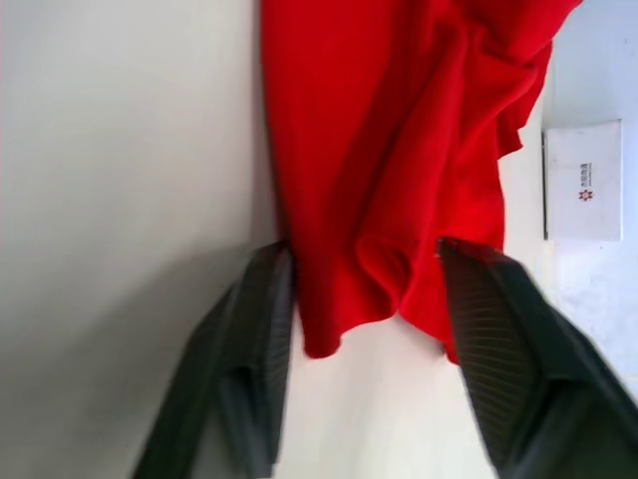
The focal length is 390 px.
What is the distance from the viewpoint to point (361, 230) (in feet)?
0.359

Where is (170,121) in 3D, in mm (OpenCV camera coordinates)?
(-30, -23, 77)

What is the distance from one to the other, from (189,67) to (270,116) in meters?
0.021

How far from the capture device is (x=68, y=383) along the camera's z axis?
0.201ft

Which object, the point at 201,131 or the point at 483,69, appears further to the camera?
the point at 483,69

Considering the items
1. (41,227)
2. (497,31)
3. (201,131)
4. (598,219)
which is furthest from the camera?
(598,219)

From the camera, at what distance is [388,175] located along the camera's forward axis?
11.7 centimetres

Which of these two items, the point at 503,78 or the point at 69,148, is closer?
the point at 69,148

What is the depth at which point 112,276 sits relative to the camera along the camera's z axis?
68mm

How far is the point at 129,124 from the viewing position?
71mm

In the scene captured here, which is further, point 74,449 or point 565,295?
point 565,295

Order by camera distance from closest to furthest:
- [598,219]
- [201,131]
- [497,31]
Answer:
[201,131] → [497,31] → [598,219]

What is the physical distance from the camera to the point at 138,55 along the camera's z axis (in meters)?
0.073

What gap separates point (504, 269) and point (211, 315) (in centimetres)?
5.4

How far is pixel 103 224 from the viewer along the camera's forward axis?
2.64 inches

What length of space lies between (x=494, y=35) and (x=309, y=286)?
0.156 metres

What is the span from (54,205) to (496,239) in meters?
0.207

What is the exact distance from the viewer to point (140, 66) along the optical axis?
73 mm

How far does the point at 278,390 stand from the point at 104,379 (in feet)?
0.100

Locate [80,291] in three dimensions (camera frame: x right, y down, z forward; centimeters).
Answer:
(-4.0, 0.9, 6.4)

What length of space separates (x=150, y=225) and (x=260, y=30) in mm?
55

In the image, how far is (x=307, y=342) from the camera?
0.099 meters

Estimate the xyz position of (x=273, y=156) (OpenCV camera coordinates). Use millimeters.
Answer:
(-11, -20, 95)
